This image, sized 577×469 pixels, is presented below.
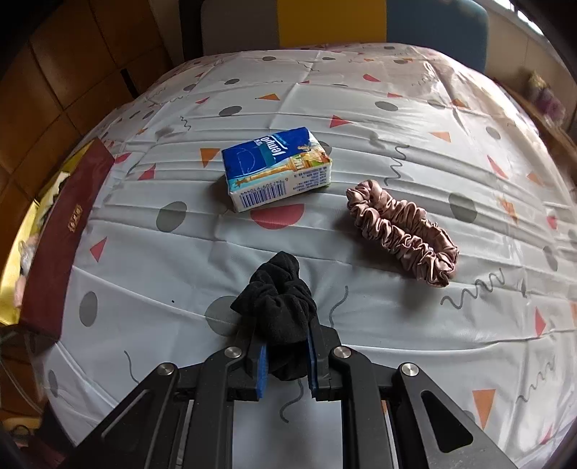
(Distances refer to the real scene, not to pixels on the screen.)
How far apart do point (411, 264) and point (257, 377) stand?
10.4 centimetres

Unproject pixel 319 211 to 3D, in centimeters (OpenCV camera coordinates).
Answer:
(2.2, -2.8, 15.0)

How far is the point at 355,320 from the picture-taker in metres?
0.12

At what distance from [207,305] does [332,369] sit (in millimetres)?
85

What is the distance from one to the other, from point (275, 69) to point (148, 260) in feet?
1.35

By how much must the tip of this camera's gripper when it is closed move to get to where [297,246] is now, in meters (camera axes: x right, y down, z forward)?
(0.005, -0.040, 0.011)

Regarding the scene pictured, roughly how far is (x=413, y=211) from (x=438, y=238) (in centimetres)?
2.4

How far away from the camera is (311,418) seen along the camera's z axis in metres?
0.09

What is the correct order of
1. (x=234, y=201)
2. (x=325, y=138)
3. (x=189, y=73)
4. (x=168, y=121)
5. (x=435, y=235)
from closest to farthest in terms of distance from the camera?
1. (x=435, y=235)
2. (x=234, y=201)
3. (x=325, y=138)
4. (x=168, y=121)
5. (x=189, y=73)

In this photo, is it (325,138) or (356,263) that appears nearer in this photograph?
(356,263)

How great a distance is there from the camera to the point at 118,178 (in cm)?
21.5

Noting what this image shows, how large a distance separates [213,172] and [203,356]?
14.9cm

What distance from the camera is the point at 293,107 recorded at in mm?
222

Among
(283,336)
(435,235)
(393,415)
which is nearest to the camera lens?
(393,415)

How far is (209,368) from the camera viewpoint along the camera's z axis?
0.07m

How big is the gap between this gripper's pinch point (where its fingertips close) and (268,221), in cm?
6.2

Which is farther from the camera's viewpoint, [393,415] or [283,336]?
[283,336]

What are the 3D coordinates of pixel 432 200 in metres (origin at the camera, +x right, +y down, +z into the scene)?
(0.113, -0.040, 0.143)

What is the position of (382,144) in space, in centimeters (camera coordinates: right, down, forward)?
(8.9, -10.0, 17.6)

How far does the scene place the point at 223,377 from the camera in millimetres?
63

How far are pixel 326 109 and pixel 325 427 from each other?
0.29m

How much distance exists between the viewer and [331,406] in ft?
0.31

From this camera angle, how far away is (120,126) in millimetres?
328

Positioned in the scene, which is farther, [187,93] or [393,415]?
[187,93]

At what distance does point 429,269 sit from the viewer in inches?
4.10

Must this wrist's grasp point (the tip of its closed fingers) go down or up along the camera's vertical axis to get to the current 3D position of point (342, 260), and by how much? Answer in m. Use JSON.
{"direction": "up", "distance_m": 0.031}

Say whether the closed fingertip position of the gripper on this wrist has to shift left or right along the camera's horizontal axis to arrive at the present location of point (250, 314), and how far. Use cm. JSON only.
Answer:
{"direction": "left", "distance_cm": 1.8}
